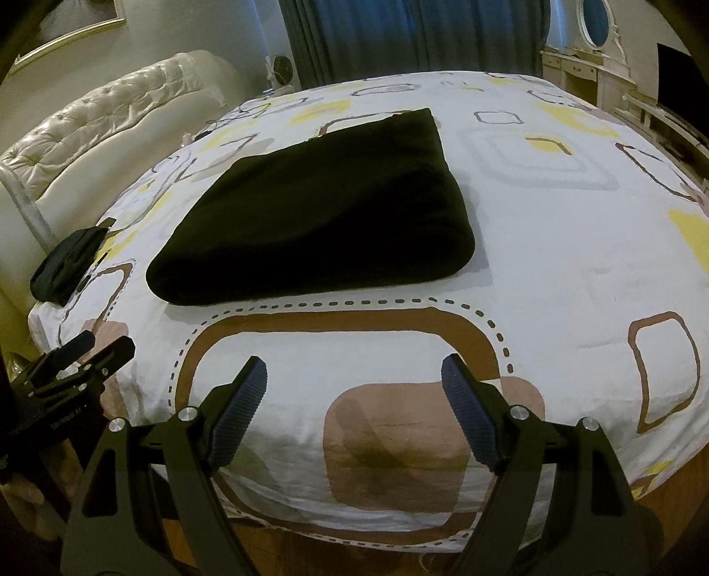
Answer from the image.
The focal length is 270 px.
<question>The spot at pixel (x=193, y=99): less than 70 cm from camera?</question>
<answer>Nope.</answer>
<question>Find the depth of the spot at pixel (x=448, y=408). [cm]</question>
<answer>13.9 cm.</answer>
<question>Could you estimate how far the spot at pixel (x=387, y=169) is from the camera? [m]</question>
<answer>0.209 m.</answer>
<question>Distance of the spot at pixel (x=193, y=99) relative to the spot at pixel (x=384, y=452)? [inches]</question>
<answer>65.9 in.</answer>
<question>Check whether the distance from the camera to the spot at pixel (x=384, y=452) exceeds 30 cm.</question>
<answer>Nope.</answer>
